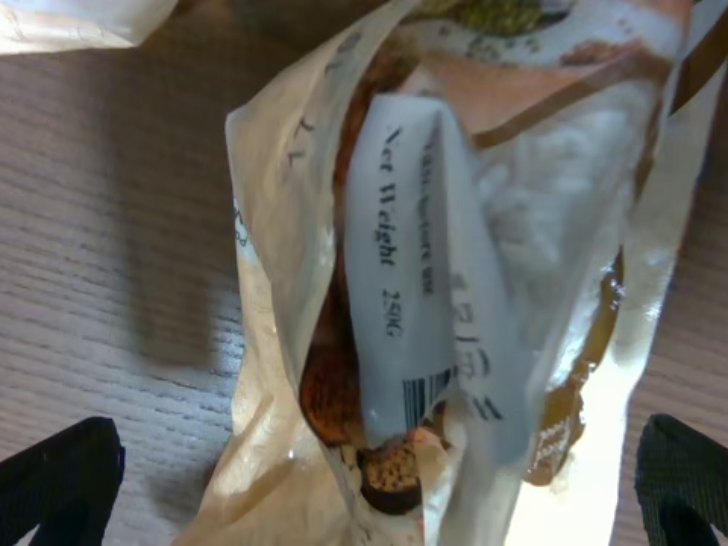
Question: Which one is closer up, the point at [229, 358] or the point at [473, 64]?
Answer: point at [473, 64]

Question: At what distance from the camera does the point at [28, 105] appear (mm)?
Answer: 93

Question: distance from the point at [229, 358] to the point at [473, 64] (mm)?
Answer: 85

